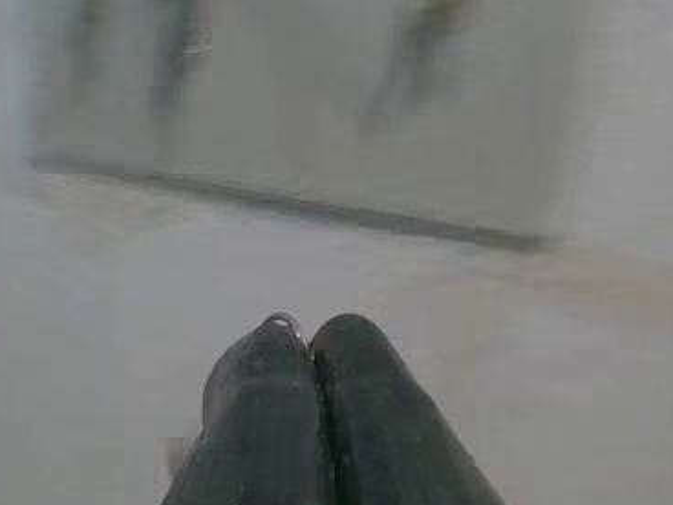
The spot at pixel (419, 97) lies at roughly 34.4 cm from the camera.
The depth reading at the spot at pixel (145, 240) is 40.8 cm.
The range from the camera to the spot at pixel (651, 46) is 31.9 cm.
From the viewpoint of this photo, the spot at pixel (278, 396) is 7.3 cm away.
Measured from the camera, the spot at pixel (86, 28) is 38.2 cm away.
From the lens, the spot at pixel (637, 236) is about 33.8 cm away.
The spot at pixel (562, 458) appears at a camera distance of 37.2 cm.
